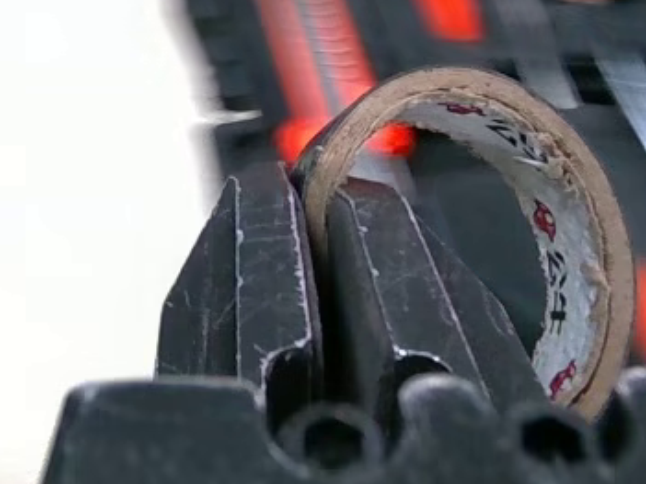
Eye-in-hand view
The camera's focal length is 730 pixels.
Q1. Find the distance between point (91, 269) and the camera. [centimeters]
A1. 19.4 centimeters

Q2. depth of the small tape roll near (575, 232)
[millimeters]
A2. 97 millimeters

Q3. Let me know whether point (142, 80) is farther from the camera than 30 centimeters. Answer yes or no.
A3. No

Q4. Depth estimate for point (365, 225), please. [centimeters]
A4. 7.7 centimeters

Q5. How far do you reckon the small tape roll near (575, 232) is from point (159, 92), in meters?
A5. 0.154 meters

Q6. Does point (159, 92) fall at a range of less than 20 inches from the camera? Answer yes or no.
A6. Yes

